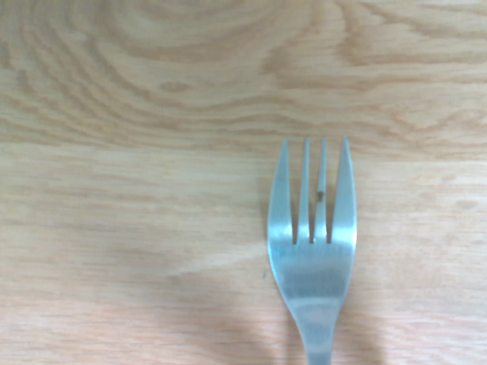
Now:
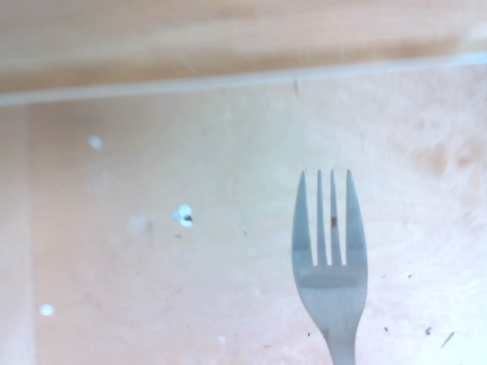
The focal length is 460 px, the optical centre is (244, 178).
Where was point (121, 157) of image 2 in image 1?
out of view
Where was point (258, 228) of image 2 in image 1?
out of view
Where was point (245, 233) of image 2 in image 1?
out of view
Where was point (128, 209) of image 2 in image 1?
out of view
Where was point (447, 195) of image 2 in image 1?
out of view
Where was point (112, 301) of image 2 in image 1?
out of view
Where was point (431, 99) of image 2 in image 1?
out of view
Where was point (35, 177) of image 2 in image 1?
out of view
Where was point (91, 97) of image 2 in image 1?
out of view
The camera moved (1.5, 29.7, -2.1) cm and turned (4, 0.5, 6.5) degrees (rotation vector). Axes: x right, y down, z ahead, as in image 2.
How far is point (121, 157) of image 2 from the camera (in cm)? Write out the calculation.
Same point in image 1: out of view, so can't triangulate
Estimated depth ≈ 34.7 cm
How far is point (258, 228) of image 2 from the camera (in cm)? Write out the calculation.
Same point in image 1: out of view, so can't triangulate
Estimated depth ≈ 34.4 cm
